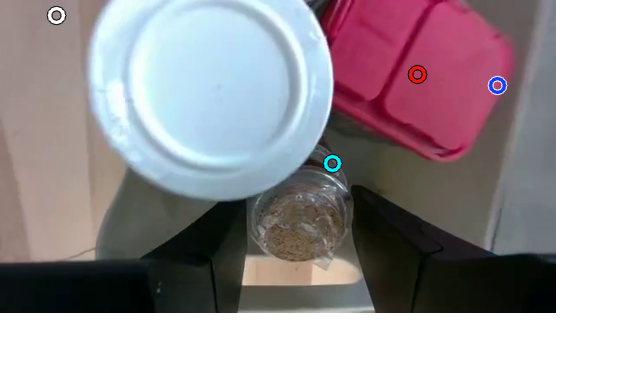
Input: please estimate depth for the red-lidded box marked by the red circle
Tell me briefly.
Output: Estimated at 8.8 centimeters.
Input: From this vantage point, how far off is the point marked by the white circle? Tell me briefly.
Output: Estimated at 13.9 centimeters.
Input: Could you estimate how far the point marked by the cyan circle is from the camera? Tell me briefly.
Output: Maybe 10.4 centimeters.
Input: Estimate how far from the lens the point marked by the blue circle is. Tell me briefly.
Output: It's 9.5 centimeters away.
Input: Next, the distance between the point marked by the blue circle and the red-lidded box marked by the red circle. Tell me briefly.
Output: About 3.1 centimeters apart.
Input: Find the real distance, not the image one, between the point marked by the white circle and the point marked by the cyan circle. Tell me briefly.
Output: About 15.2 centimeters, straight-line.
